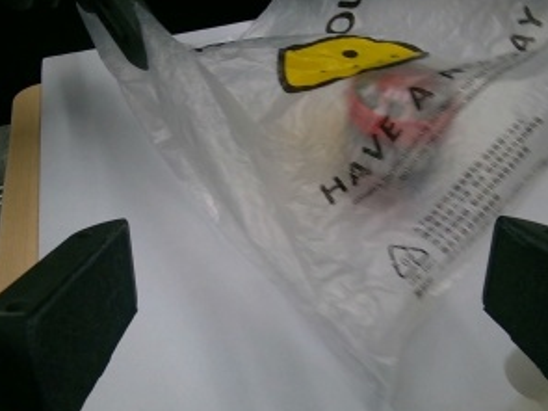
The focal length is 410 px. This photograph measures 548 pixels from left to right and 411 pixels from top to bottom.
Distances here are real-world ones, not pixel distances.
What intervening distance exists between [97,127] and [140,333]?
7.91 inches

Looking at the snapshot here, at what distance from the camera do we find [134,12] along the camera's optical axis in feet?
0.806

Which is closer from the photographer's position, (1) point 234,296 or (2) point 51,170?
(1) point 234,296

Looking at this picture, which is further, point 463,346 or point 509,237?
point 463,346

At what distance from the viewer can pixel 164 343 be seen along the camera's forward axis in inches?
8.73

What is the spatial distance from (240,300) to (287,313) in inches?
1.12

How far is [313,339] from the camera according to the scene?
0.221 meters

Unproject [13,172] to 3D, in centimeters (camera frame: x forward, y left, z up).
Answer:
(33.3, 21.6, 2.8)

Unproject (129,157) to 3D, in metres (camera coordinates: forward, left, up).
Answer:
(0.322, 0.116, 0.039)

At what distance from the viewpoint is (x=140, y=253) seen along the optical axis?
262mm

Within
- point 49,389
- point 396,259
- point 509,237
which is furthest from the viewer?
point 396,259

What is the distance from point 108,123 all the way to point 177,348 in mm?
219

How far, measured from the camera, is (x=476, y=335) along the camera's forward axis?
0.722ft

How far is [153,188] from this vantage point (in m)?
0.299

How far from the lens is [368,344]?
218 mm

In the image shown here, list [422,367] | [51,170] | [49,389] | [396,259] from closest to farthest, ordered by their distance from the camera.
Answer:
1. [49,389]
2. [422,367]
3. [396,259]
4. [51,170]

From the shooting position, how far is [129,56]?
0.258m

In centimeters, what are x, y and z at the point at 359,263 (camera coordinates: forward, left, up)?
(24.9, -5.3, -3.6)

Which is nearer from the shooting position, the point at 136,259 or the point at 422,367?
the point at 422,367

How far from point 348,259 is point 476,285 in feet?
0.251

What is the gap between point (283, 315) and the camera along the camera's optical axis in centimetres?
23.1

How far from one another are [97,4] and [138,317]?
19.5 centimetres

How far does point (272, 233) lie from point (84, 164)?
17.0 cm
